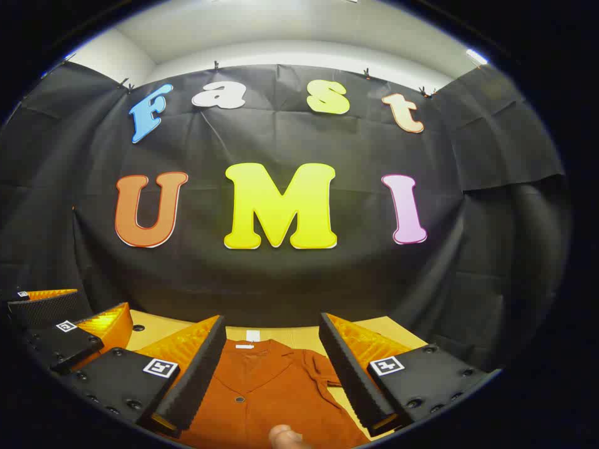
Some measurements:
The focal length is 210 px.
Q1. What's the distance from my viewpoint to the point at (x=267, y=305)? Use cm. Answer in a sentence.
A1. The z-distance from the camera to the point at (x=267, y=305) is 63.6 cm.

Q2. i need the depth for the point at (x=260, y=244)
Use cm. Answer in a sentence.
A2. The depth of the point at (x=260, y=244) is 62.1 cm.

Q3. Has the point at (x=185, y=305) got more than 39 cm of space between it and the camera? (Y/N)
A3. Y

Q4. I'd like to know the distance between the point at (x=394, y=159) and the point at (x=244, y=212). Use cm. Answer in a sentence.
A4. distance from the point at (x=394, y=159) to the point at (x=244, y=212) is roughly 66.9 cm

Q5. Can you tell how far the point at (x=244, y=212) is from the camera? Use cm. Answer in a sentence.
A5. From where the picture was taken, the point at (x=244, y=212) is about 61.5 cm away.

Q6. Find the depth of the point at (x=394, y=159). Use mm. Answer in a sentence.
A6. From the viewpoint of this photo, the point at (x=394, y=159) is 765 mm away.

